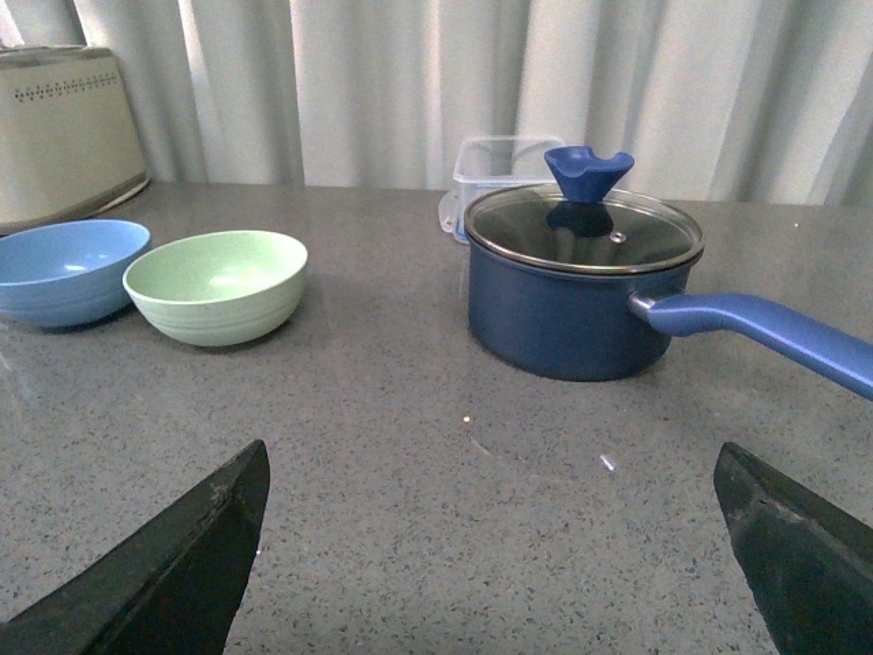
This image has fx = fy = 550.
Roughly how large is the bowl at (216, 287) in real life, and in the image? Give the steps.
Real size: about 12.3 cm
Edge pixels: (126, 288), (303, 288)
Size in the image = 303 - 126 = 177 px
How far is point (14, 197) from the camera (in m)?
0.582
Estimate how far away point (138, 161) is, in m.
0.763
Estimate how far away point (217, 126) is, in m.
0.753
